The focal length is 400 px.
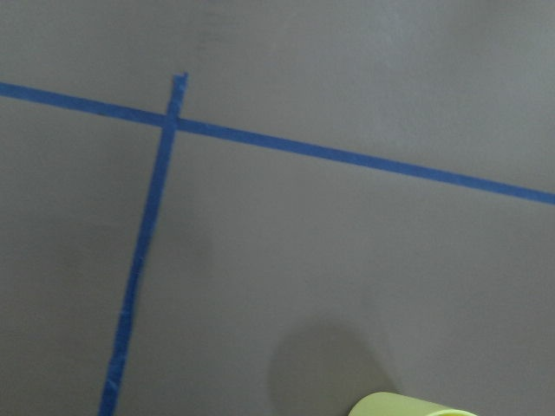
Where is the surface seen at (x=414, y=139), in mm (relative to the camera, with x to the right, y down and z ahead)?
(98, -51, 289)

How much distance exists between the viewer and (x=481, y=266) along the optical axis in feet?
0.950

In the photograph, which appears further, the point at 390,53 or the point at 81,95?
the point at 390,53

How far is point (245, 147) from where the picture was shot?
274mm

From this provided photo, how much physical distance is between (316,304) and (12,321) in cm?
18.8

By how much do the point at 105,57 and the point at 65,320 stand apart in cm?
17.0

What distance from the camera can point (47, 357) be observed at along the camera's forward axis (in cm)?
24.4

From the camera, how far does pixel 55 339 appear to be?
246 millimetres

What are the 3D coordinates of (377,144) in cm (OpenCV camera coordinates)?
(7.1, -4.7, 28.6)

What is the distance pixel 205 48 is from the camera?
27.3 cm

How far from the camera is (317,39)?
28.5 cm

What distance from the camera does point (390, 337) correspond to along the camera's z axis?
0.277 metres

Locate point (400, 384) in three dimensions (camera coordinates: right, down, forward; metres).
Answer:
(0.084, 0.120, 0.277)

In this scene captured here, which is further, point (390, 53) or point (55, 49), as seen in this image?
point (390, 53)

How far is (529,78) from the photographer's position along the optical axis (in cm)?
30.5

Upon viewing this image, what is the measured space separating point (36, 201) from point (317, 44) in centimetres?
21.3

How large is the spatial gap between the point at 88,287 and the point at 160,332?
0.053 metres

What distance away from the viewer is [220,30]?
27.7cm

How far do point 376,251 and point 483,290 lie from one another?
0.276ft

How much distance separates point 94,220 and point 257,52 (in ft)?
0.512

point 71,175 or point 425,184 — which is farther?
point 425,184
